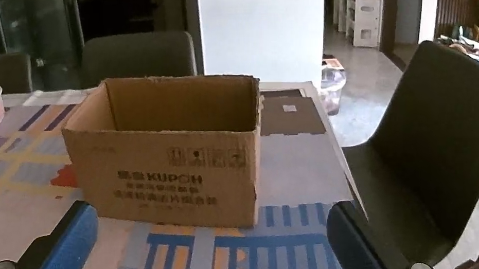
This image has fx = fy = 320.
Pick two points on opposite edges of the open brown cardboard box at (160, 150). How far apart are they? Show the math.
True size: about 20.8 cm
Edges: (158, 224), (163, 76)
Apparent size = sqrt((163 - 158)^2 + (224 - 76)^2) = 148 px
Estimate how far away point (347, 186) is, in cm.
43.5
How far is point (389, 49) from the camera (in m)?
3.222
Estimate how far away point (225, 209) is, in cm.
37.1
